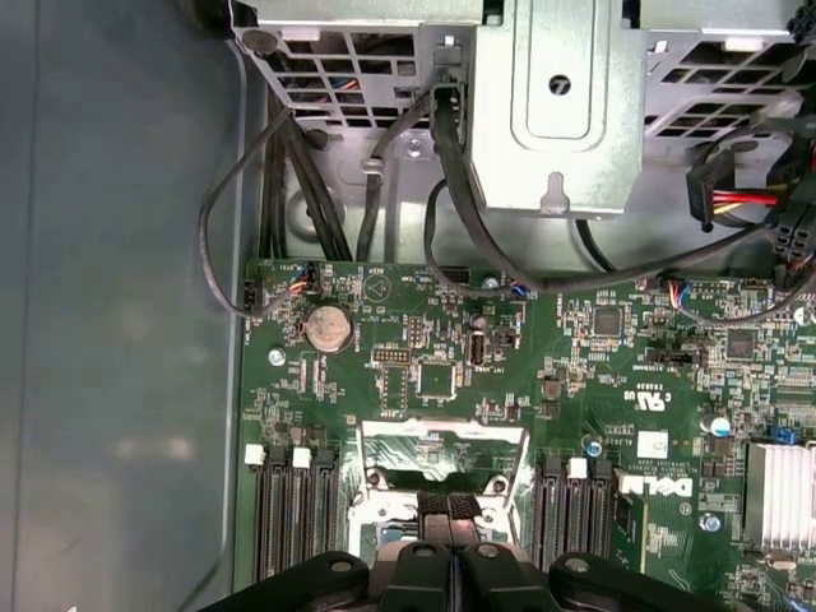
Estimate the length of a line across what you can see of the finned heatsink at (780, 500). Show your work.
Physical size ≈ 4.5 cm
Opposite edges: (780, 445), (780, 550)
Size in the image = 550 - 445 = 105 px
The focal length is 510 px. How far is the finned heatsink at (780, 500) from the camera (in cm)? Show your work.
Distance from the camera = focal length · physical size / size in the image = 510 · 4.5 / 105 = 21.9 cm
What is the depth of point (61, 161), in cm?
11.9
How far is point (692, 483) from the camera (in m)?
0.219
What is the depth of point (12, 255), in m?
0.106
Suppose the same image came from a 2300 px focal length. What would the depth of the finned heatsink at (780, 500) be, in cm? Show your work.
Distance from the camera = focal length · physical size / size in the image = 2300 · 4.5 / 105 = 98.6 cm
